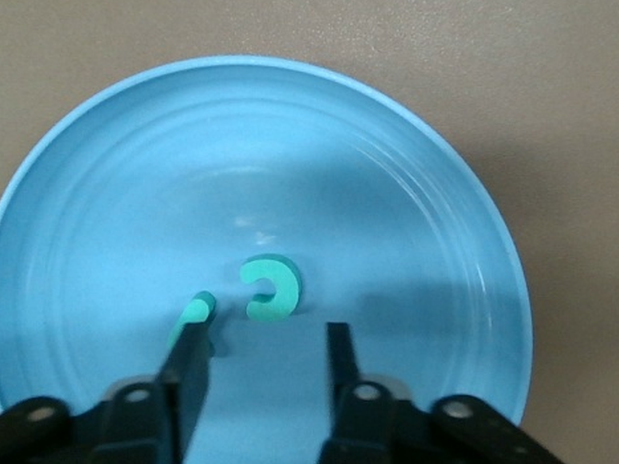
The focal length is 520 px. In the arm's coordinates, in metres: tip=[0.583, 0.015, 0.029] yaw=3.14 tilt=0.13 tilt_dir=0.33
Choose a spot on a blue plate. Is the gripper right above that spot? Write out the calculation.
Blue plate: at (68, 178)
Spot straight below the gripper: (277, 317)
Error right in the picture ≈ -0.076 m
Error up in the picture ≈ 0.052 m
Picture right, in the arm's axes = (cos(yaw), sin(yaw)) = (cos(3.14), sin(3.14)) = (-1.000, 0.002)
Picture up, in the arm's axes = (-sin(yaw), cos(yaw)) = (-0.002, -1.000)
Move = error right · picture right + error up · picture up = -0.076 · (-1.000, 0.002) + 0.052 · (-0.002, -1.000) = (0.076, -0.052) m
Goal = tip + move = (0.583, 0.015) + (0.076, -0.052) = (0.659, -0.037) m
Distance to move = √(0.076² + (-0.052)²) = 0.092 m
Lined up (within 0.02 m)? 0.092 ≥ 0.02, so no
